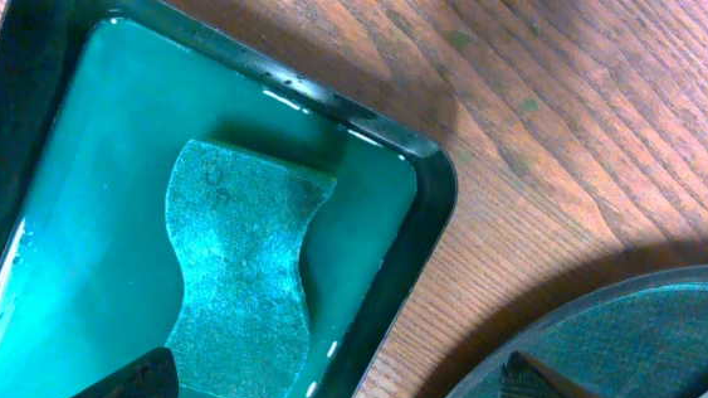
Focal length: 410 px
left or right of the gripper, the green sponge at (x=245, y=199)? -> Left
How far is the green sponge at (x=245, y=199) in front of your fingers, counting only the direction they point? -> Roughly 3.7 inches
